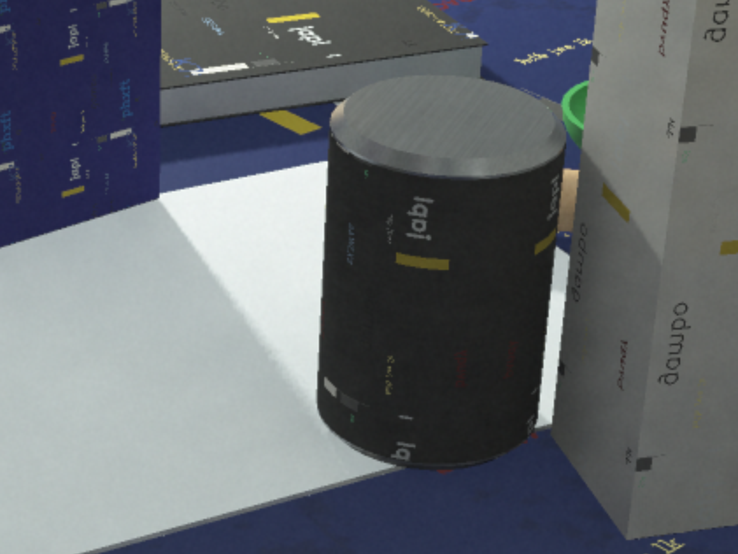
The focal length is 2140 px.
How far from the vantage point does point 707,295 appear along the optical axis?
2.060 feet

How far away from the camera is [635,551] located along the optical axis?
25.91 inches

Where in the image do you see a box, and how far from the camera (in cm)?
(721, 184), 61.2 cm

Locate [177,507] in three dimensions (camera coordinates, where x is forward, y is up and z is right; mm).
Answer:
(662, -72, -59)

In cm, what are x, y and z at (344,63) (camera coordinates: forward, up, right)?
(95.4, 9.5, -1.1)

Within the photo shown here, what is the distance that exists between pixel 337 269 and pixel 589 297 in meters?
0.080

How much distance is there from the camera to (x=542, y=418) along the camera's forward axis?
0.722 metres

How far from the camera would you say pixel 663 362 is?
0.634 metres

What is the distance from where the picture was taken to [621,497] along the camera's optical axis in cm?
66.2

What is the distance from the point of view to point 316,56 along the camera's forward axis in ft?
3.144

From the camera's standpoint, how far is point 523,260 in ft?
2.166

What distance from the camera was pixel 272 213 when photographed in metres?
0.852

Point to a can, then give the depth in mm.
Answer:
[437, 269], 651 mm
